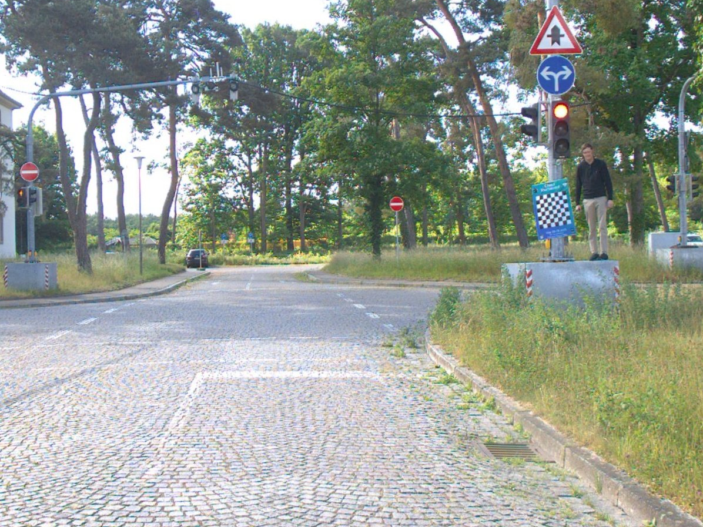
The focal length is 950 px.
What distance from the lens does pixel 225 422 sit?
8.18m

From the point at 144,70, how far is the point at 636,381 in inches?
1238

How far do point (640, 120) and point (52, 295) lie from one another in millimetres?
29012

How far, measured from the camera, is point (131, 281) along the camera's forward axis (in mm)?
39302

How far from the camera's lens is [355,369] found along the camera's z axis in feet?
38.8

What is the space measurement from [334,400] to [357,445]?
2.02m

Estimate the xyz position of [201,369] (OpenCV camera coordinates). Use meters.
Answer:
(-1.87, 1.27, 11.77)

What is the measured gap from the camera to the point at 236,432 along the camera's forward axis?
7802 mm

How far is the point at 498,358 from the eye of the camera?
426 inches

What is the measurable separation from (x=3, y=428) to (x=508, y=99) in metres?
31.2

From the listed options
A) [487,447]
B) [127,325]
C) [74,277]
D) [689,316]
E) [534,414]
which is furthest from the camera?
[74,277]

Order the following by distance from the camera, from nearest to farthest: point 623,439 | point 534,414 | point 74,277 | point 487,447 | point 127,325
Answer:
point 623,439 → point 487,447 → point 534,414 → point 127,325 → point 74,277

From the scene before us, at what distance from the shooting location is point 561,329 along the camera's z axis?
430 inches

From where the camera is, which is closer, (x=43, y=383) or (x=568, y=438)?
(x=568, y=438)

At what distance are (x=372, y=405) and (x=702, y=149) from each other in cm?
912

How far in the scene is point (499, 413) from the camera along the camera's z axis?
30.2ft

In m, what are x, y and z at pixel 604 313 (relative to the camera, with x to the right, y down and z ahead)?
(3.33, 0.62, 12.82)

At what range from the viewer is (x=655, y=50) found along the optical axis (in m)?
44.4

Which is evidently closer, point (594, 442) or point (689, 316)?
point (594, 442)

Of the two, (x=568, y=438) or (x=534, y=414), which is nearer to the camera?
(x=568, y=438)

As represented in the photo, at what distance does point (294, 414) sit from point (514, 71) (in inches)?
1223

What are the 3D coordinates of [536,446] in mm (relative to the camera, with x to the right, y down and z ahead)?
(1500, 1421, 7911)

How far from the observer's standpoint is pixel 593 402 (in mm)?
8101
